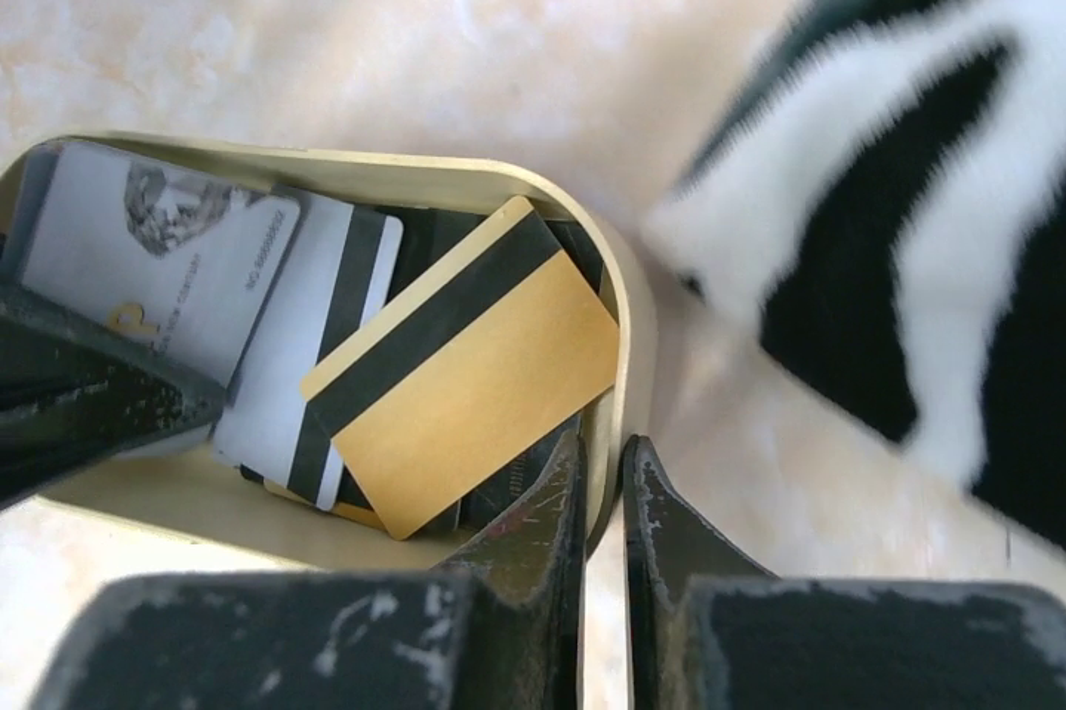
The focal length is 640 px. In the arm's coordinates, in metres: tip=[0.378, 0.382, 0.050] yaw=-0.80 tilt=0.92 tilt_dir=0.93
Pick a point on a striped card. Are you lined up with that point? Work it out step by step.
Striped card: at (313, 340)
Spot straight below the gripper: (635, 437)
Offset right in the picture ≈ -0.089 m
Offset up in the picture ≈ 0.026 m
Picture right, in the arm's axes = (cos(yaw), sin(yaw)) = (cos(-0.80), sin(-0.80)) = (0.697, -0.717)
Picture up, in the arm's axes = (-sin(yaw), cos(yaw)) = (0.717, 0.697)
Move = offset right · picture right + offset up · picture up = -0.089 · (0.697, -0.717) + 0.026 · (0.717, 0.697) = (-0.043, 0.082) m
Target = tip + move = (0.378, 0.382) + (-0.043, 0.082) = (0.335, 0.464) m
Length of the move = √((-0.043)² + 0.082²) = 0.093 m
Lined up (within 0.02 m)? 0.093 ≥ 0.02, so no
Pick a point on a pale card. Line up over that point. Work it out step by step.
Pale card: at (163, 250)
Spot straight below the gripper: (635, 437)
Offset right in the picture ≈ -0.114 m
Offset up in the picture ≈ 0.048 m
Picture right, in the arm's axes = (cos(yaw), sin(yaw)) = (cos(-0.80), sin(-0.80)) = (0.697, -0.717)
Picture up, in the arm's axes = (-sin(yaw), cos(yaw)) = (0.717, 0.697)
Move = offset right · picture right + offset up · picture up = -0.114 · (0.697, -0.717) + 0.048 · (0.717, 0.697) = (-0.045, 0.115) m
Target = tip + move = (0.378, 0.382) + (-0.045, 0.115) = (0.333, 0.497) m
Length of the move = √((-0.045)² + 0.115²) = 0.123 m
Lined up before moving (within 0.02 m)? 0.123 ≥ 0.02, so no
